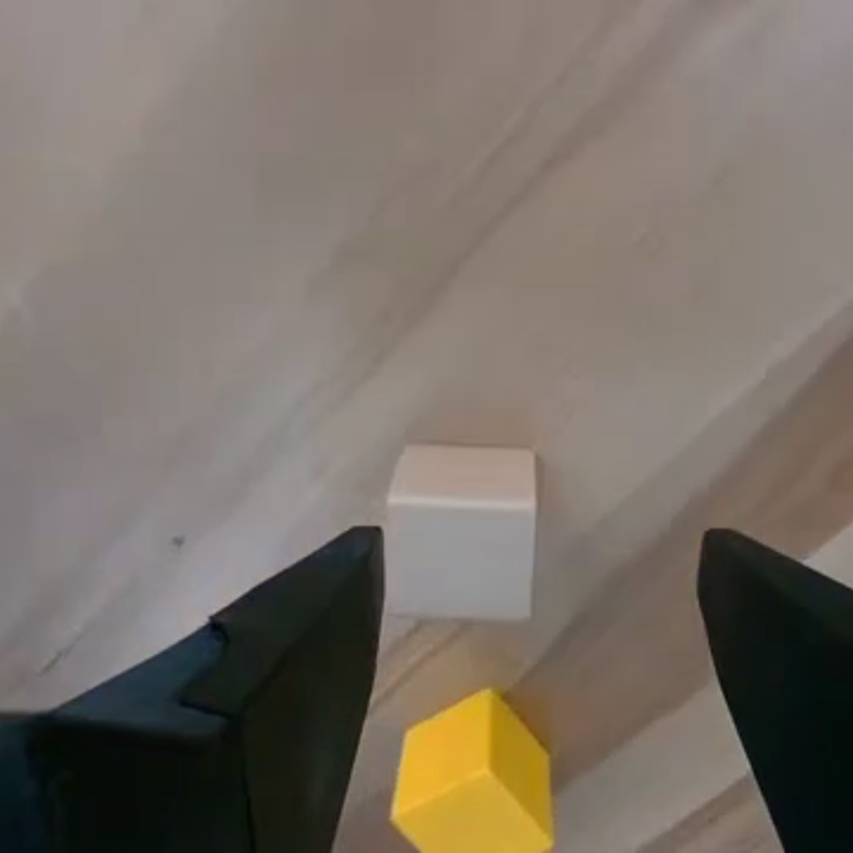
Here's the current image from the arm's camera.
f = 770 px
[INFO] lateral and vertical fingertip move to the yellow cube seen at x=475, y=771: left by 0.013 metres; down by 0.080 metres
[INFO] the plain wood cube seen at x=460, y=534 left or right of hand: left
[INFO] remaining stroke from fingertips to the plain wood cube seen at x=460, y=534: 0.046 metres
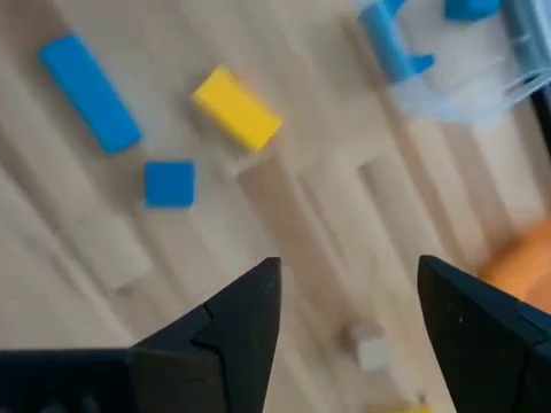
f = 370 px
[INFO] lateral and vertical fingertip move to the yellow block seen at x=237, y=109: left by 0.071 metres; up by 0.027 metres
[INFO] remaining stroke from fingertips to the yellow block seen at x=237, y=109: 0.184 metres
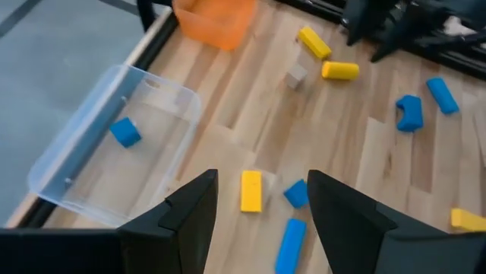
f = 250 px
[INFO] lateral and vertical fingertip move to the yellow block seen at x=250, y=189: left by 0.001 metres; down by 0.141 metres
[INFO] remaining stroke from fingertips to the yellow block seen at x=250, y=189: 0.224 metres
